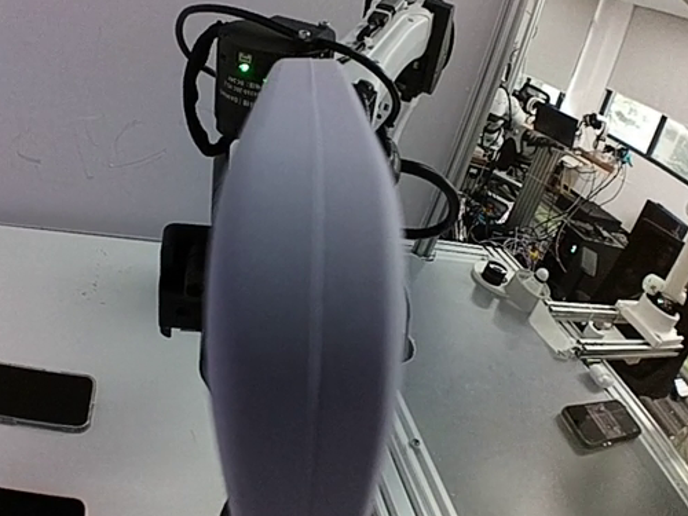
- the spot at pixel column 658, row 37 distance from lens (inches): 159
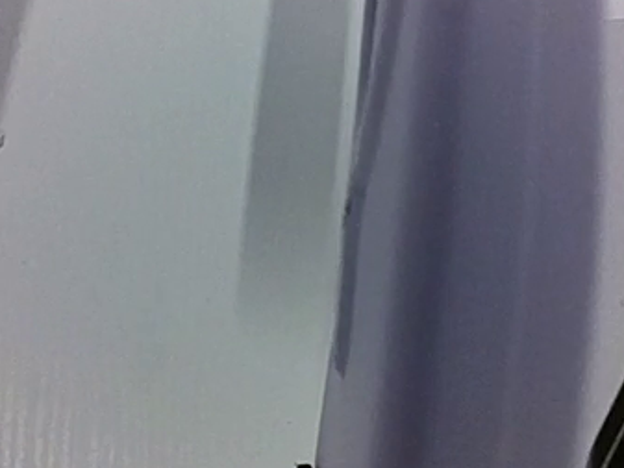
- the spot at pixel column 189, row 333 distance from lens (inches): 8
